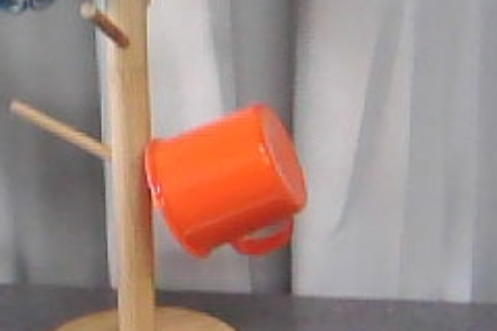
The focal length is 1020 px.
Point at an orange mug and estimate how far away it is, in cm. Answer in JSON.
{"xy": [228, 178], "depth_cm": 54.7}
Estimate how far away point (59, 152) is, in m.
0.74
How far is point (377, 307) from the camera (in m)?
0.71
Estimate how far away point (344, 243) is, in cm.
70.6
